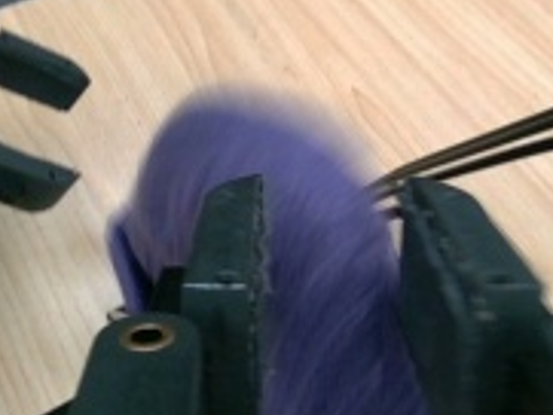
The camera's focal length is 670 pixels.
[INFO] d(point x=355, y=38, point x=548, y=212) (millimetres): 153
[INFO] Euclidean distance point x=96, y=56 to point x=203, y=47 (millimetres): 63
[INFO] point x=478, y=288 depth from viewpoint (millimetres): 76
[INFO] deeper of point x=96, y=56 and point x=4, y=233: point x=96, y=56
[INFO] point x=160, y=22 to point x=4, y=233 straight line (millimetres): 162
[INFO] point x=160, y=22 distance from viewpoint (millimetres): 403
